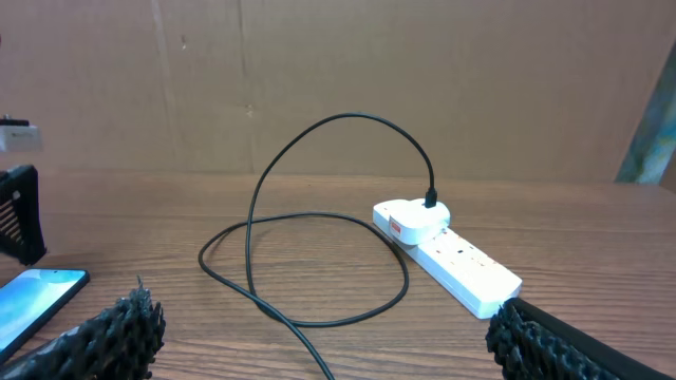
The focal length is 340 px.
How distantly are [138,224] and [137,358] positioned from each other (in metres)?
0.454

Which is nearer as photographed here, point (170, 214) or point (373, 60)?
point (170, 214)

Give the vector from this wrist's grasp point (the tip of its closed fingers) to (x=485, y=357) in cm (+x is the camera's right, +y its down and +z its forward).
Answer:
(12.7, 10.8, 19.3)

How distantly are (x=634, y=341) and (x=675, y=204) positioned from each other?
374 mm

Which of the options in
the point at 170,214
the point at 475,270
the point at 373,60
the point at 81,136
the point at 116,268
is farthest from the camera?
the point at 81,136

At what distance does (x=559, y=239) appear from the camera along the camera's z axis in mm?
446

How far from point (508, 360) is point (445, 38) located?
53.5 centimetres

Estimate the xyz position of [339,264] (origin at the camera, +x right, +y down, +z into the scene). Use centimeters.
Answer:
(0.5, 8.8, 39.9)

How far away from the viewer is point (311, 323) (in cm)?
31.8

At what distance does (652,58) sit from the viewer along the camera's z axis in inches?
20.69

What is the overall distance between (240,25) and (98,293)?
42.2cm

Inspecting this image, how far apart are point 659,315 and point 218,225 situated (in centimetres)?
50.3

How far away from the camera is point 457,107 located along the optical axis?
573mm

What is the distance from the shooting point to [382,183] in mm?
602

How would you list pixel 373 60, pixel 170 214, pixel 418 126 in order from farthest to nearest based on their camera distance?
pixel 418 126, pixel 373 60, pixel 170 214

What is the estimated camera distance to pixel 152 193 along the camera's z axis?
0.562m

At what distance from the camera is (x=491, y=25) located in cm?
51.9

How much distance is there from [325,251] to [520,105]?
1.349 feet

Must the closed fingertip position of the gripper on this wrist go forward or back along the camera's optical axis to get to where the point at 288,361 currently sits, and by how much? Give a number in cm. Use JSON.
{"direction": "forward", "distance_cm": 18.9}

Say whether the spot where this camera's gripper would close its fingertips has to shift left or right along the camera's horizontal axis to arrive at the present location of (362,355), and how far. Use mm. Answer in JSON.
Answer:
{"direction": "right", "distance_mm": 24}

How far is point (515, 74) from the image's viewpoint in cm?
54.6

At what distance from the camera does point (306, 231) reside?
1.510ft

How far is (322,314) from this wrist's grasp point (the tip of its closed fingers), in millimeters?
251

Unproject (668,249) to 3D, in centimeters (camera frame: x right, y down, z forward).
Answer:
(41.6, 7.6, 42.5)

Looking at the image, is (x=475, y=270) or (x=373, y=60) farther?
(x=373, y=60)

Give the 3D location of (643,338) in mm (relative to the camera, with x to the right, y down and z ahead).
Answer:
(276, 134, 304)

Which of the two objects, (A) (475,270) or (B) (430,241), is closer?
(A) (475,270)
